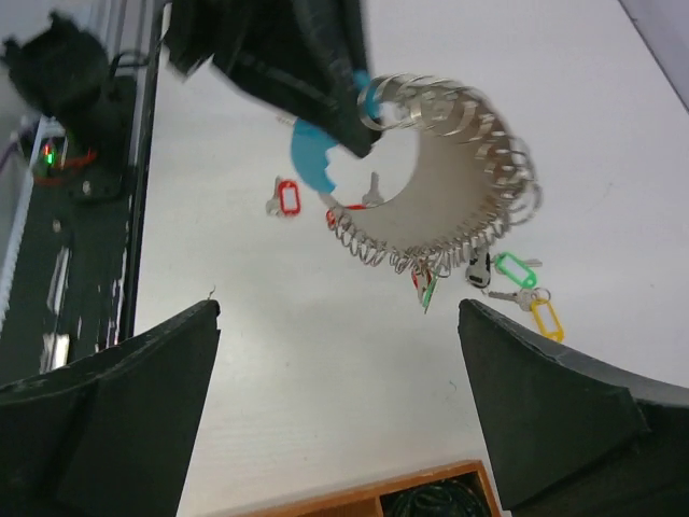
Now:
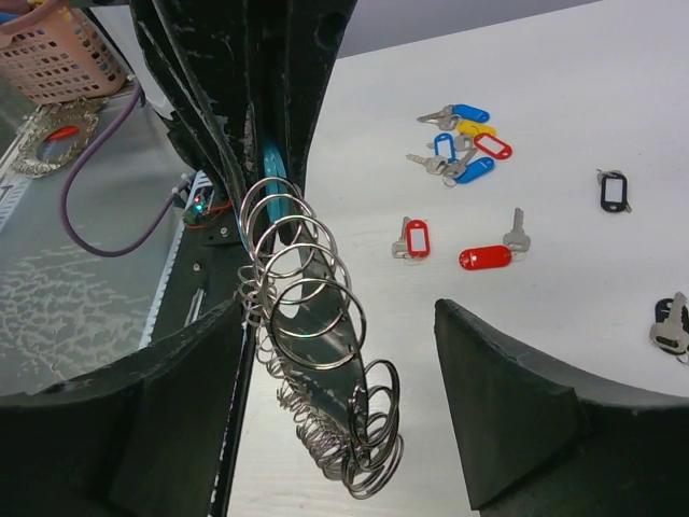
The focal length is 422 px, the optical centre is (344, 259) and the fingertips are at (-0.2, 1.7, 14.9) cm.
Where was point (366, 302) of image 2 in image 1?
[247, 251]
